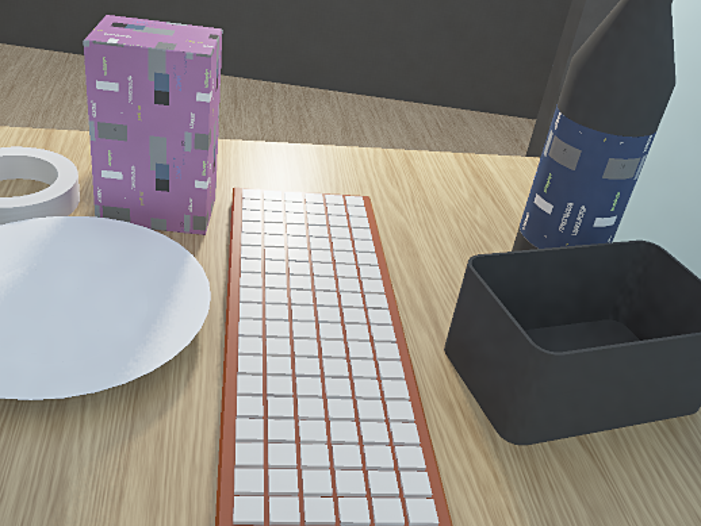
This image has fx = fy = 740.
### So how far away from us is point (x=333, y=231) in this picture, in cm? Roughly is fine.
64 centimetres.

### I need to know: is point (x=274, y=260) over 30 centimetres from the camera? Answer yes or no.
yes

### Along the viewing direction, how far away is the bin @ (x=585, y=317), in cm? Roughly is fine.
The depth is 60 centimetres.

### how far is it the box @ (x=153, y=122) to the bin @ (x=585, y=317)
I need it in cm. Roughly is fine.
Roughly 37 centimetres in a straight line.

### Is point (x=700, y=403) nearer to the camera than the keyboard @ (x=322, y=414), or the other way round?
The keyboard @ (x=322, y=414) is nearer.

### In this picture, how far from the camera is the box @ (x=153, y=122), in cm? Roughly is fine.
Its depth is about 58 centimetres.

